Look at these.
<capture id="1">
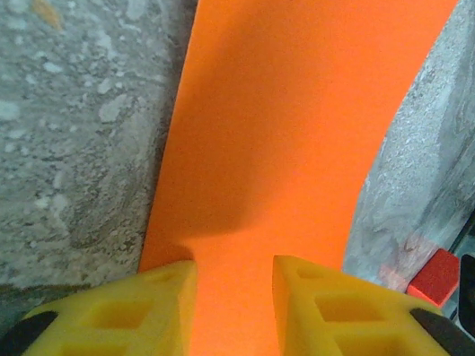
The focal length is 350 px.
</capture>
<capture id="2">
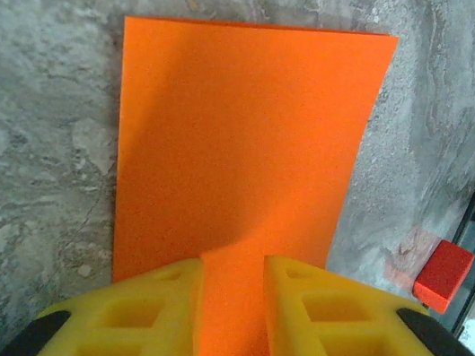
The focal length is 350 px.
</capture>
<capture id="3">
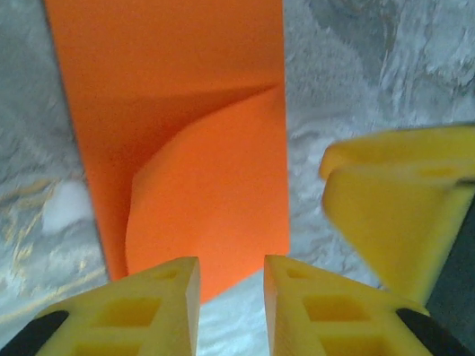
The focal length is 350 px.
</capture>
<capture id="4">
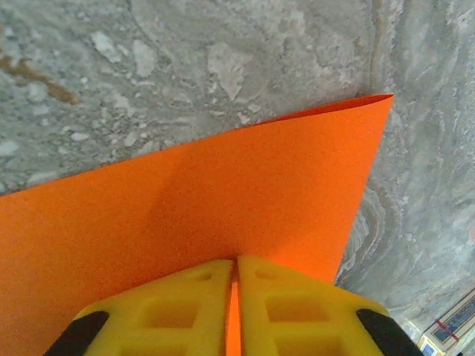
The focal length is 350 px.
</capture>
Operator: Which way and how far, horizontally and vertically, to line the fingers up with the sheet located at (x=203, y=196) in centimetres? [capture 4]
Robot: 0.6 centimeters left, 3.1 centimeters up
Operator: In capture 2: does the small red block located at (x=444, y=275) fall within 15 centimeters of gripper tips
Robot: no
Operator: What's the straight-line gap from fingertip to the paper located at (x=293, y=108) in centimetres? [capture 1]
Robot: 4.7 centimeters
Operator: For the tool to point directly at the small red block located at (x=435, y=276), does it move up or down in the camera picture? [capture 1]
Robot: down
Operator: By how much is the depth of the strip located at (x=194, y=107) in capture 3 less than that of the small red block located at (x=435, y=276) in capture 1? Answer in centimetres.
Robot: 19.6 centimeters
